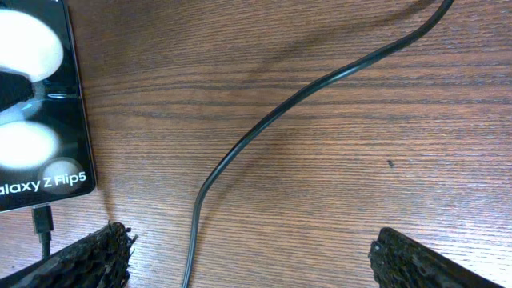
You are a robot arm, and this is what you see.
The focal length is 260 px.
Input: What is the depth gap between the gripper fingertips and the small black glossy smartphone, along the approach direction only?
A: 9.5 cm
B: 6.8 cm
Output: A
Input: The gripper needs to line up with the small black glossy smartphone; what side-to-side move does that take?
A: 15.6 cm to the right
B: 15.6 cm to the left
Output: B
